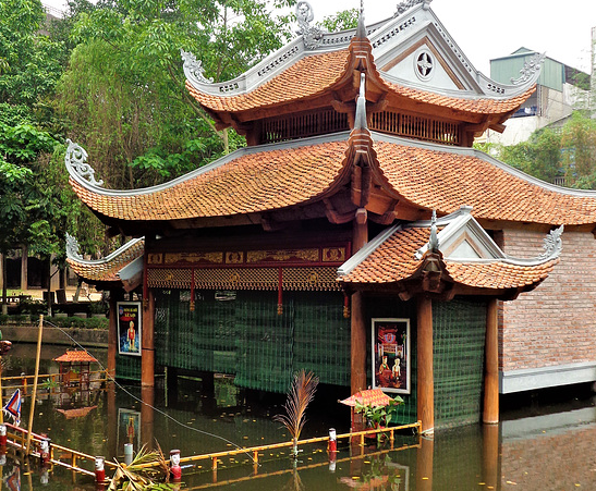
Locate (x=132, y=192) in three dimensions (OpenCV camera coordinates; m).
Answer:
(-3.88, -1.25, 17.57)

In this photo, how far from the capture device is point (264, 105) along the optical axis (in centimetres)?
1668

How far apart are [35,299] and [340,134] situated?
93.5 ft

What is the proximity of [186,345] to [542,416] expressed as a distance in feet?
26.4

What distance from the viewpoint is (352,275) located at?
12907 millimetres

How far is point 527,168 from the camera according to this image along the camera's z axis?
4171 centimetres

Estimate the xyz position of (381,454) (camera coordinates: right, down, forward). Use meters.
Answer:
(1.34, 3.33, 11.93)

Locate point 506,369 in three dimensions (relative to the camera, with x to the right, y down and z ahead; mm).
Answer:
(4302, 2567, 15430)

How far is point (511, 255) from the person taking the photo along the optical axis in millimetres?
15921

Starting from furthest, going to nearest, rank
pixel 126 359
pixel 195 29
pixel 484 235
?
pixel 195 29
pixel 126 359
pixel 484 235

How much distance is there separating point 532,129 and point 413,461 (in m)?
39.6

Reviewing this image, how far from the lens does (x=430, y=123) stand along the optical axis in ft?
55.4

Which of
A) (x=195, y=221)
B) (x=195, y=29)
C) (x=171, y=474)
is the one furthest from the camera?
(x=195, y=29)

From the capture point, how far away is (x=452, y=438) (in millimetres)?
12950

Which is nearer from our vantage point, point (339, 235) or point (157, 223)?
point (339, 235)

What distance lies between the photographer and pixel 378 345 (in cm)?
1349

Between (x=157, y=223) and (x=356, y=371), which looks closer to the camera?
(x=356, y=371)

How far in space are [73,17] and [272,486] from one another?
35.5 metres

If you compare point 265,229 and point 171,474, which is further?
point 265,229

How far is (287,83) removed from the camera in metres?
17.3

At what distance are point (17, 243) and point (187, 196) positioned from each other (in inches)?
657

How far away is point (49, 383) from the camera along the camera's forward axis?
1825cm

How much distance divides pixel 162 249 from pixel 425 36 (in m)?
7.85
